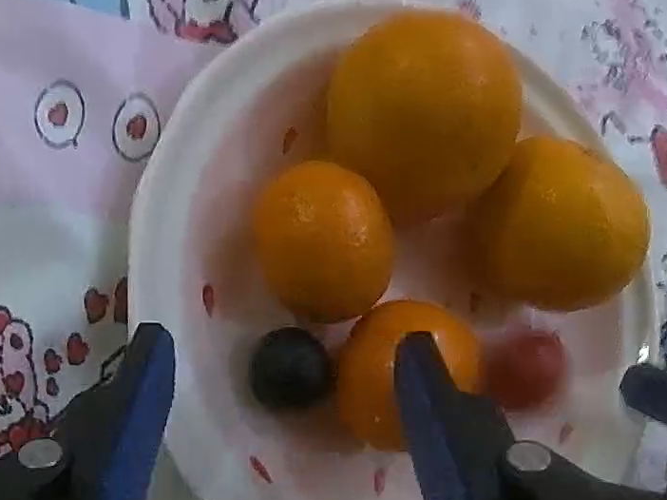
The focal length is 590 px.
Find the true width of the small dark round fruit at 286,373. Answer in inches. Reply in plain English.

Measured across, the small dark round fruit at 286,373 comes to 0.9 inches.

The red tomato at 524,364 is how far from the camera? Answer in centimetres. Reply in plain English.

Looking through the camera, the red tomato at 524,364 is about 17.1 centimetres away.

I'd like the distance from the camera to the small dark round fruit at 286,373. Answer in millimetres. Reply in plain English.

The distance from the camera to the small dark round fruit at 286,373 is 153 millimetres.

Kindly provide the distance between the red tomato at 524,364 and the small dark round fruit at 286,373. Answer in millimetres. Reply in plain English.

Measured point to point, the red tomato at 524,364 and the small dark round fruit at 286,373 are 79 millimetres apart.

